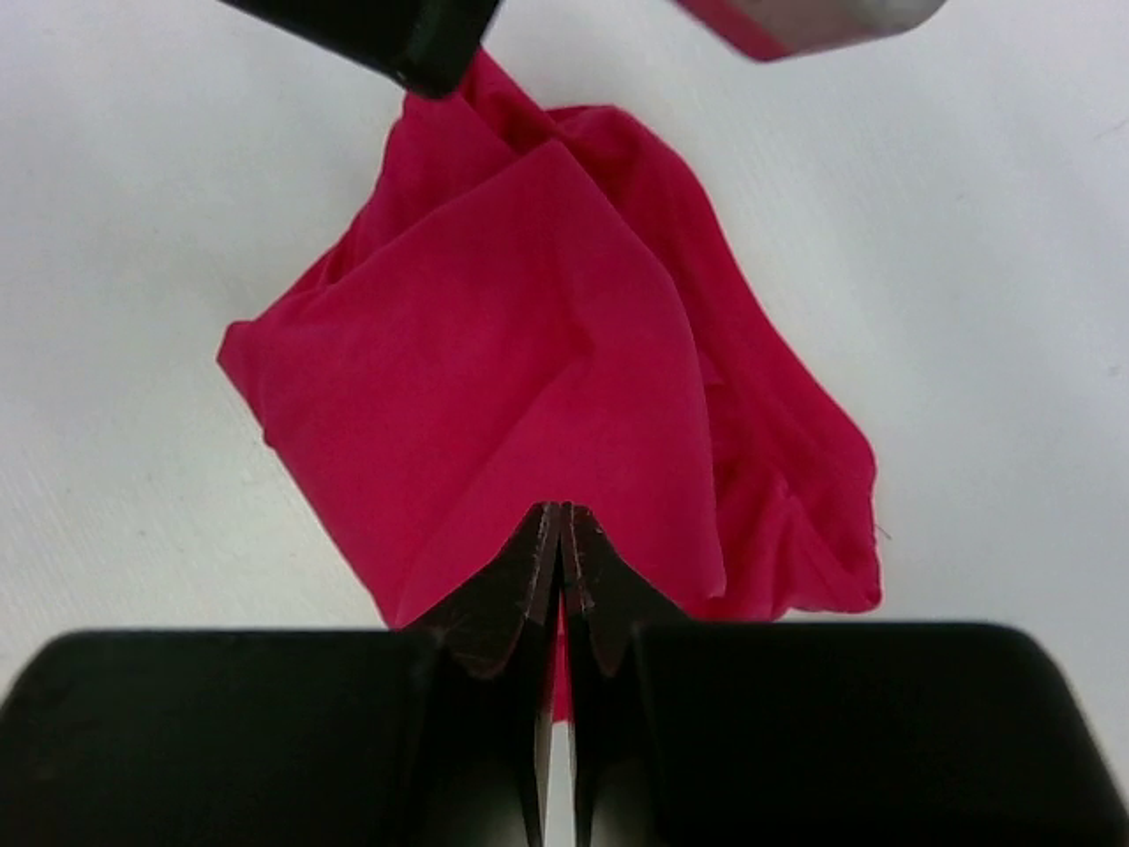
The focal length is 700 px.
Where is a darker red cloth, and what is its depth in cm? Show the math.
Location: (531, 327)
Edges: (339, 548), (745, 283)
Apparent size = sqrt((745 - 339)**2 + (548 - 283)**2) = 485 px
Physical size ~ 19.9 cm
Depth = focal length * physical size / apparent size = 700 * 19.9 / 485 = 28.7 cm
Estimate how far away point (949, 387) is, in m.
0.30
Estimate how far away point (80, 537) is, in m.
0.32
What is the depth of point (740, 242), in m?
0.30
